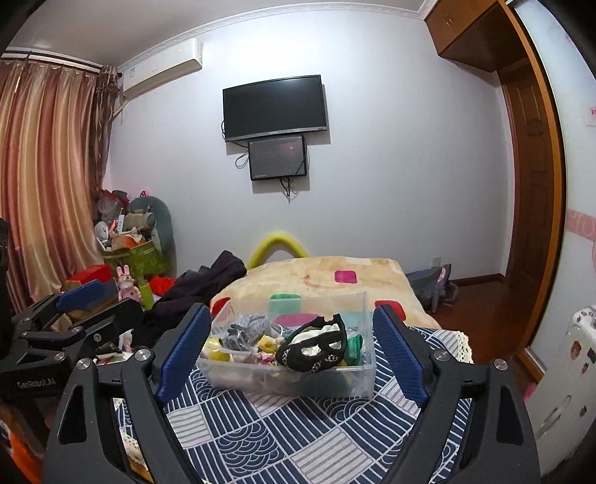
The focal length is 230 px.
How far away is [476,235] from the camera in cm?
159.3

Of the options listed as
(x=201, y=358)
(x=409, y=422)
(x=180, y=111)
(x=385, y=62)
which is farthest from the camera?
(x=180, y=111)

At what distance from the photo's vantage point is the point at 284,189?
64.82 inches

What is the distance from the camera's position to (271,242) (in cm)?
173.2

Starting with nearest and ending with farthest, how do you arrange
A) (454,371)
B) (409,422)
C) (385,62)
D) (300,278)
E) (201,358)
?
(454,371) < (409,422) < (201,358) < (300,278) < (385,62)

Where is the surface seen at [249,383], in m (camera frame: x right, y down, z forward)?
(-0.067, 0.196, 0.276)

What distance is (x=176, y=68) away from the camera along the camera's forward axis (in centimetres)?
133.2

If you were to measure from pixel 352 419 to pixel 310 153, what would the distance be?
1.58 meters

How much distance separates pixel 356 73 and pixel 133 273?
7.272 feet

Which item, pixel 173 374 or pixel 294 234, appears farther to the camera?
pixel 294 234

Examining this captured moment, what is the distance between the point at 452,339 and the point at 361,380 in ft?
0.69

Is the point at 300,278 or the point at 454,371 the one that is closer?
the point at 454,371

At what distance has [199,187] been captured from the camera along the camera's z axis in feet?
5.54

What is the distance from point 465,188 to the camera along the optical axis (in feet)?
4.93

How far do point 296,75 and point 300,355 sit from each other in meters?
1.80

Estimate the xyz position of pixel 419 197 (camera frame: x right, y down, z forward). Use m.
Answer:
(0.918, -0.341, 1.572)

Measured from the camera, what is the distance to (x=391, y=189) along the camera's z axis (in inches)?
62.19

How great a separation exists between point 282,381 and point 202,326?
0.21 m

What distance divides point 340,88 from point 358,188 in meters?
0.77

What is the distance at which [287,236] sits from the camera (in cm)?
172.4

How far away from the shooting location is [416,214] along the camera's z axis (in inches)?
63.31

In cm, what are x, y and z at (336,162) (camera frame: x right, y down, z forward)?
(27.5, -56.2, 156.6)
